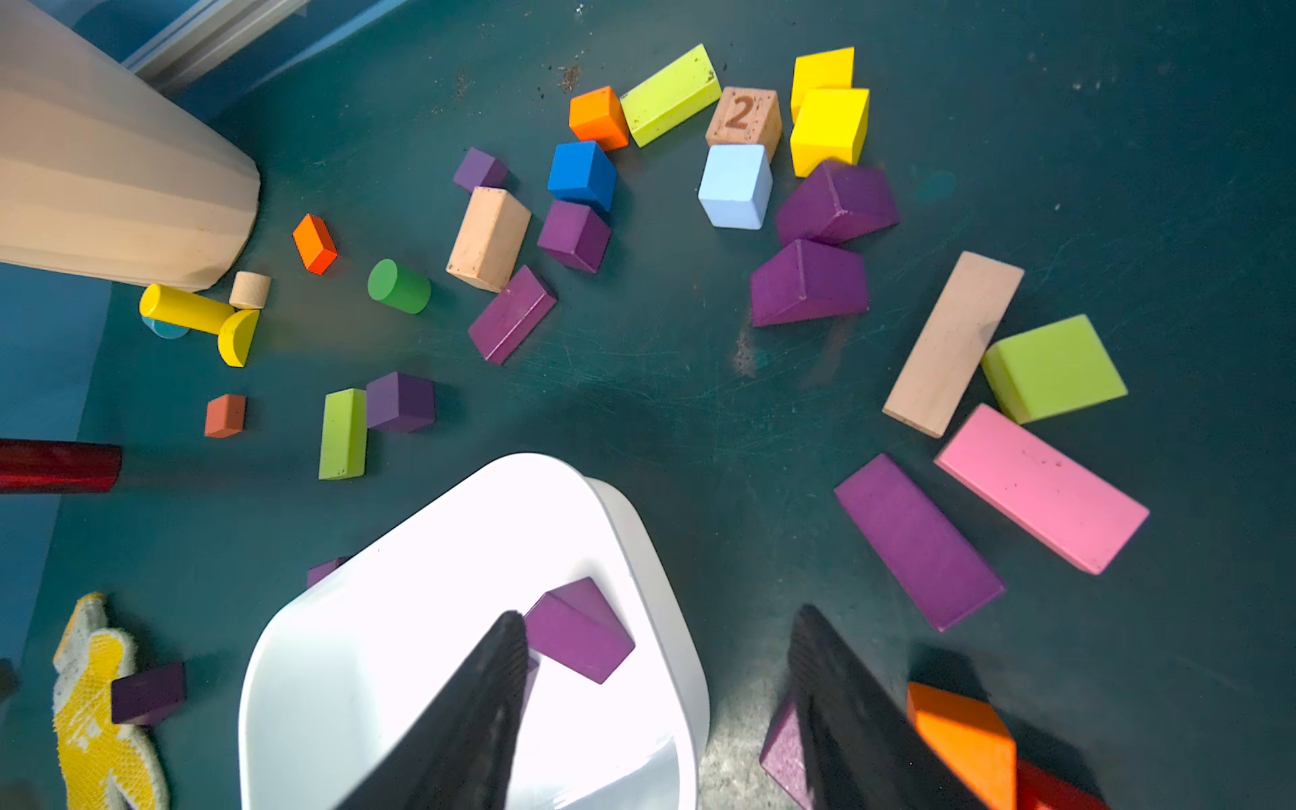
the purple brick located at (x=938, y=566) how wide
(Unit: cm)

2.9 cm.

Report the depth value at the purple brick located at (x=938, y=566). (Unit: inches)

7.0 in.

